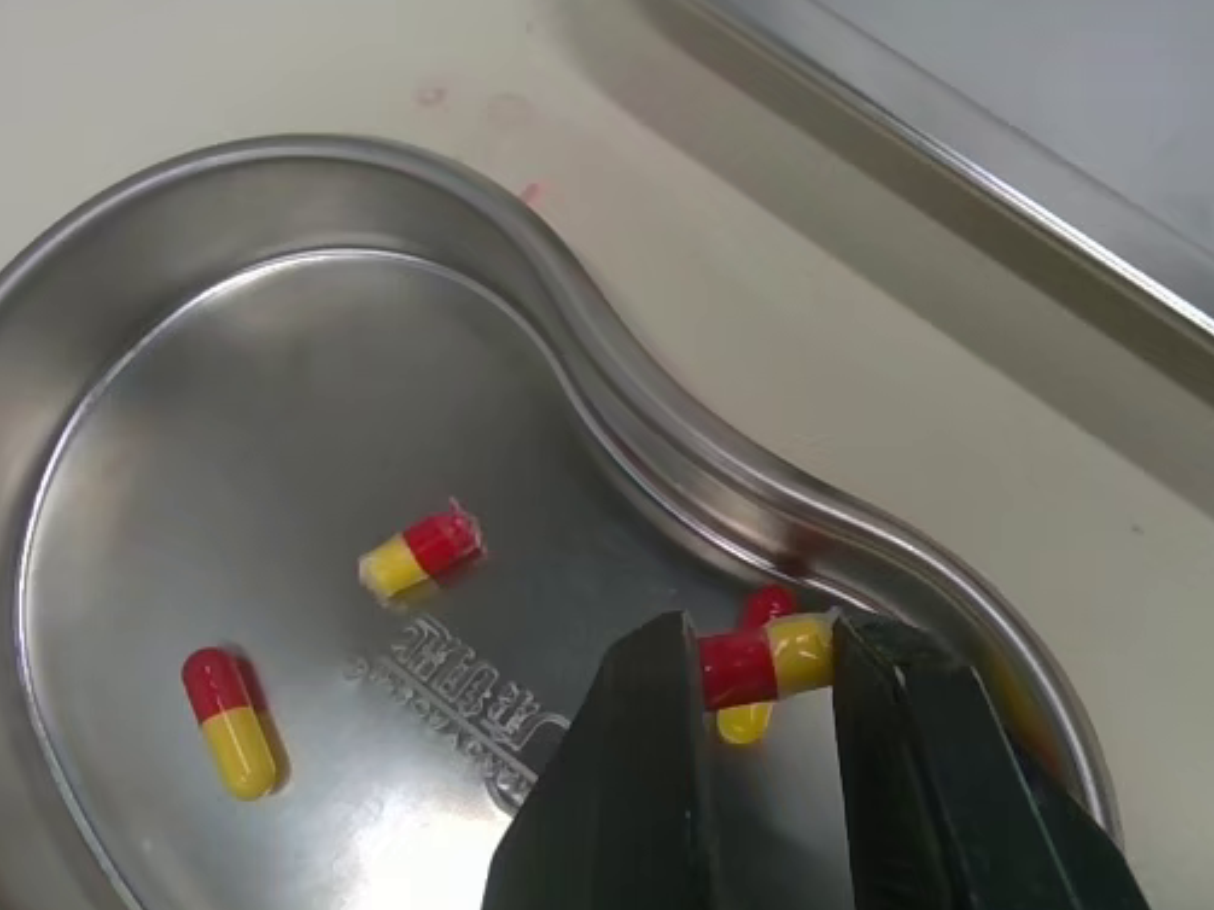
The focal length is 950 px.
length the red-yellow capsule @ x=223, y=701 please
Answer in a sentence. Along its longest axis, the red-yellow capsule @ x=223, y=701 measures 2.4 centimeters.
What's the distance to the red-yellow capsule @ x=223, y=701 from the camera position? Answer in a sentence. From where the picture was taken, the red-yellow capsule @ x=223, y=701 is about 13.9 centimeters away.
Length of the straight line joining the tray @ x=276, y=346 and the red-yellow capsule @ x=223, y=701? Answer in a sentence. The estimated distance from the red-yellow capsule @ x=223, y=701 to the tray @ x=276, y=346 is 5.9 centimeters.
